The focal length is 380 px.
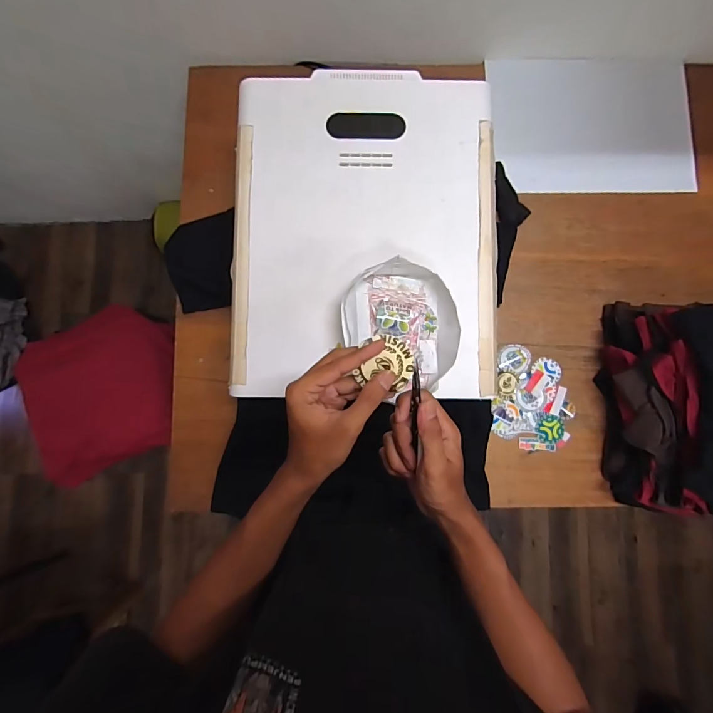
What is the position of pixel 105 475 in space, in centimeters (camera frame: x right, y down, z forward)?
(-92.9, 44.0, 140.4)

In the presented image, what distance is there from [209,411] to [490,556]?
0.541 meters

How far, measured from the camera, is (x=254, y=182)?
0.586 m

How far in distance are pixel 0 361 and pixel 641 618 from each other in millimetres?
2694

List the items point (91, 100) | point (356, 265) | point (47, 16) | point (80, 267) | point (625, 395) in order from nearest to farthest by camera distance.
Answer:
1. point (356, 265)
2. point (625, 395)
3. point (47, 16)
4. point (91, 100)
5. point (80, 267)

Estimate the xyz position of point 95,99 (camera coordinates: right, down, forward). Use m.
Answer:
(-0.953, -0.937, 1.385)

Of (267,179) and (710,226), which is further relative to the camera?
(710,226)

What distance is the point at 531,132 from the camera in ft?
2.760

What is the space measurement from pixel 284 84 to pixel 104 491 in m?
1.491

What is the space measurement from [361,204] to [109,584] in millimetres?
1636

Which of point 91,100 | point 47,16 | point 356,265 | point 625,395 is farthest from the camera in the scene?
point 91,100

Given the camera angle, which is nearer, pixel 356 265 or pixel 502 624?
pixel 502 624

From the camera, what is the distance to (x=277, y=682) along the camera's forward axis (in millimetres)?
261

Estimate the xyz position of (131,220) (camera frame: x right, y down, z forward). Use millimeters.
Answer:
(-952, -575, 1606)

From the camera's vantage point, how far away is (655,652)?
4.743 feet

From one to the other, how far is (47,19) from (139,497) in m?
1.656

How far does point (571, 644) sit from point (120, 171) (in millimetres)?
2533

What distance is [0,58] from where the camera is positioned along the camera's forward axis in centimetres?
118.3

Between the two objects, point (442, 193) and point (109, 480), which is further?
point (109, 480)

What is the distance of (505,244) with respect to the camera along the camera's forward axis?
0.749 meters

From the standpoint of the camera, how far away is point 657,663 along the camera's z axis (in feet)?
4.725

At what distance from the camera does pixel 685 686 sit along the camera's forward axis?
56.18 inches

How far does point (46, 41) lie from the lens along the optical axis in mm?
1237
